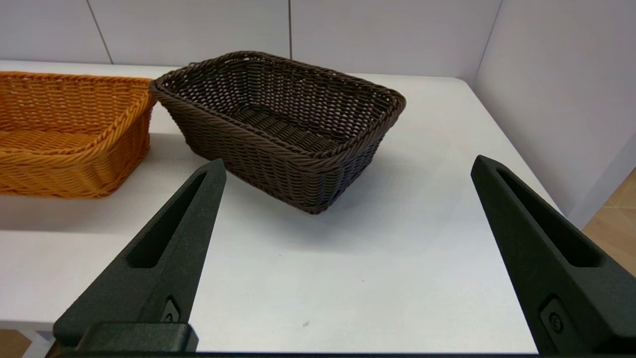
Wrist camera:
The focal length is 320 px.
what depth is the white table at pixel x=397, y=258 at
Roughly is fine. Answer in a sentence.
The depth of the white table at pixel x=397, y=258 is 0.34 m.
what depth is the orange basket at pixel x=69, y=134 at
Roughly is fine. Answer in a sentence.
The depth of the orange basket at pixel x=69, y=134 is 0.50 m.
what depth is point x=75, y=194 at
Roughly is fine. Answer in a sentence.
The depth of point x=75, y=194 is 0.39 m.
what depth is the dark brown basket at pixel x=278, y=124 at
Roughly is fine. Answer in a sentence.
The depth of the dark brown basket at pixel x=278, y=124 is 0.51 m.
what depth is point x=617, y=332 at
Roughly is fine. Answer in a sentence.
The depth of point x=617, y=332 is 0.06 m.
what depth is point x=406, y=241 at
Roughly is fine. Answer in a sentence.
The depth of point x=406, y=241 is 0.35 m.
